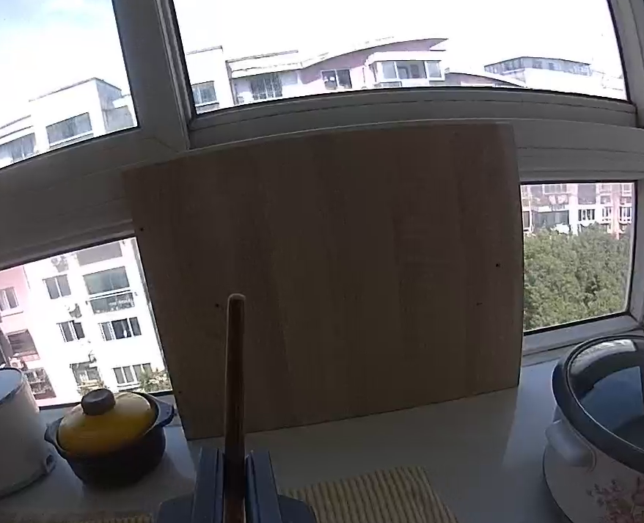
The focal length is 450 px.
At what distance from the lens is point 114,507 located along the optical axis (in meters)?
0.481

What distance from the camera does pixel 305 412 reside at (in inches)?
25.42

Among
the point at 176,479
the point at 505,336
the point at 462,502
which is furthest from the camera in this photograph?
the point at 505,336

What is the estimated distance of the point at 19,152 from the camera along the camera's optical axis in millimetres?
566

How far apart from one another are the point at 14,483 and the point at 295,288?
0.510m

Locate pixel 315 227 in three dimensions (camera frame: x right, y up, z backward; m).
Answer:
(-0.007, 0.044, -0.598)

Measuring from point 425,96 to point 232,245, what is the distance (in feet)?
1.252

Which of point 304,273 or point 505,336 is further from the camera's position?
point 505,336

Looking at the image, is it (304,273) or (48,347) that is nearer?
(304,273)

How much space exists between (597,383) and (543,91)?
526mm

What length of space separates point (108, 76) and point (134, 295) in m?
0.353

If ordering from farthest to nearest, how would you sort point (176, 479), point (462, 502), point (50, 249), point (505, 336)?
point (505, 336), point (50, 249), point (176, 479), point (462, 502)

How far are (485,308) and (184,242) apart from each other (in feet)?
1.462

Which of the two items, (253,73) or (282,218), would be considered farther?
(253,73)

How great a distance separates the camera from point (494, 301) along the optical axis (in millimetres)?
656

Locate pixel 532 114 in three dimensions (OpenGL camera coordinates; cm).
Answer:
(36.5, 25.8, -68.7)

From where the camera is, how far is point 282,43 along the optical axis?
0.638 m

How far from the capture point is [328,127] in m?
0.645

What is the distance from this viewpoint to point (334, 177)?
0.590m

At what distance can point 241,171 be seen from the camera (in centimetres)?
57.2

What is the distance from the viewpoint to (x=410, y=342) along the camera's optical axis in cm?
64.8

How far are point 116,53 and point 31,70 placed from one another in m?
0.138

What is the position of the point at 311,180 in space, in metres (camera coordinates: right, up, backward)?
(-0.011, 0.105, -0.586)
